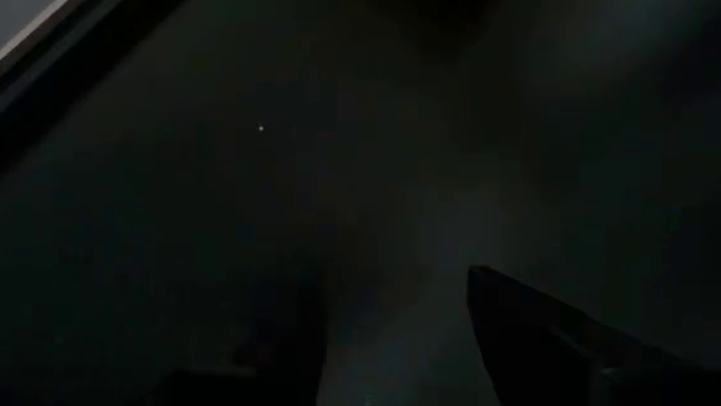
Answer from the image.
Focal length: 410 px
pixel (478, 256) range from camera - 234 millimeters
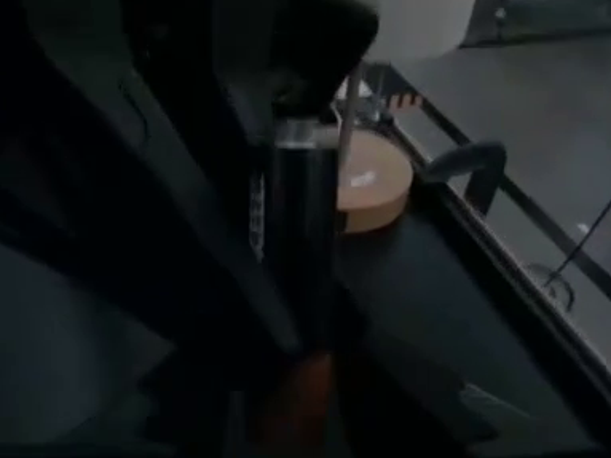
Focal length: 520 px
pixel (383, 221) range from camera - 507 millimeters
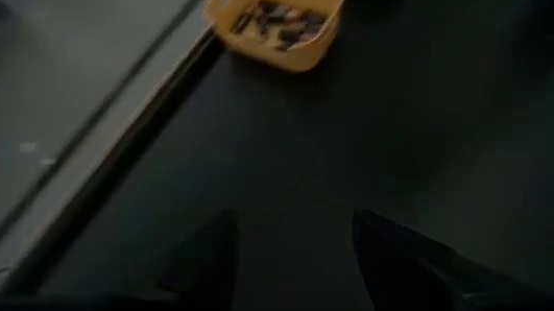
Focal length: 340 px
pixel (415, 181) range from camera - 341 millimeters
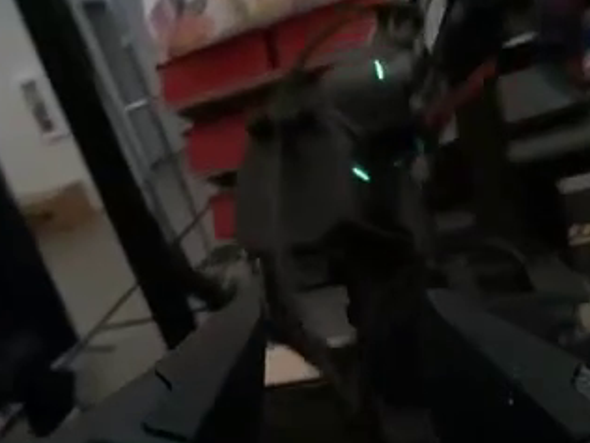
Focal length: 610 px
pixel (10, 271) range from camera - 2804 millimeters
